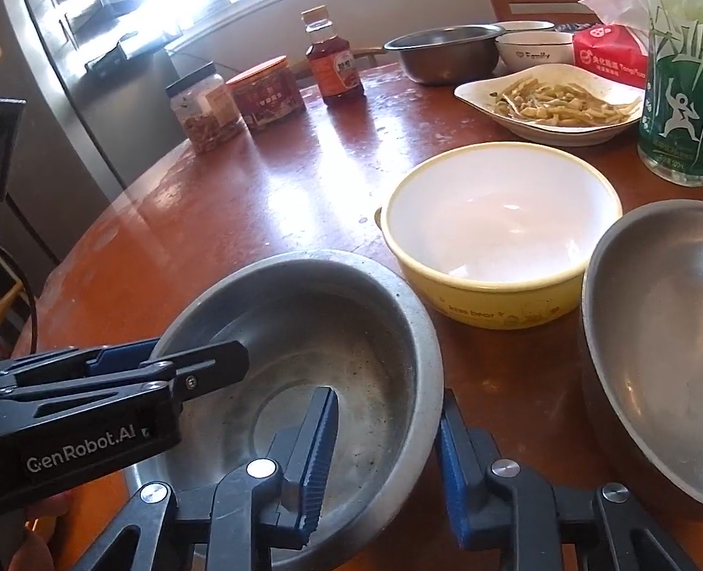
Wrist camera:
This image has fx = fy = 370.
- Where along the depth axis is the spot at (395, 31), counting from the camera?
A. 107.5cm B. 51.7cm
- A
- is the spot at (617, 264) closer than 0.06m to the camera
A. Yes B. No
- B
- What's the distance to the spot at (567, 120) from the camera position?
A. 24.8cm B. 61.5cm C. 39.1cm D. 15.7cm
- A
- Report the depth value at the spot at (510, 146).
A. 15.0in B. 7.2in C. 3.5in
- B
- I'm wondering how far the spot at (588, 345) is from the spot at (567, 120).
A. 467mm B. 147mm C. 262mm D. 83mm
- C
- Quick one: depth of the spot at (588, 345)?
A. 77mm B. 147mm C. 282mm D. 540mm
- A
